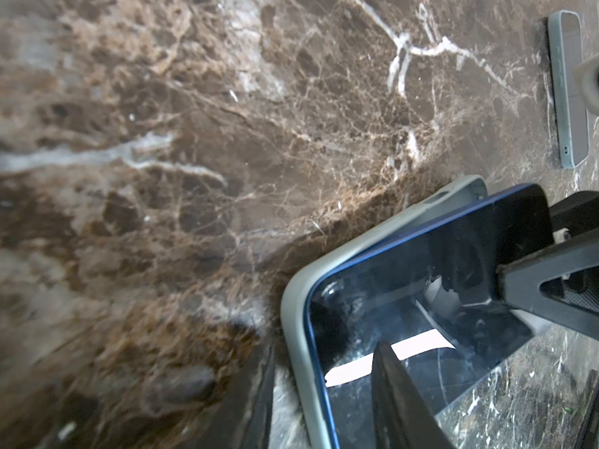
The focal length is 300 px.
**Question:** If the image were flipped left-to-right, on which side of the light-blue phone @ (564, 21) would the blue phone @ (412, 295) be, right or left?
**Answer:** right

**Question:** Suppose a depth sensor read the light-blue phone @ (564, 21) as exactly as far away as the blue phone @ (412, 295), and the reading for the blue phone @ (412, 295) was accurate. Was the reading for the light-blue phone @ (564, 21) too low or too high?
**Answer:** too low

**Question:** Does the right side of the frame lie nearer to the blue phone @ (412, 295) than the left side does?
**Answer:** yes

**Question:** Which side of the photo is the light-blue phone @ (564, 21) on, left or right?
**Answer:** right

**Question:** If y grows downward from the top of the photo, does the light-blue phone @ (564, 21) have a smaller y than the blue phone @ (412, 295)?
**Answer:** yes

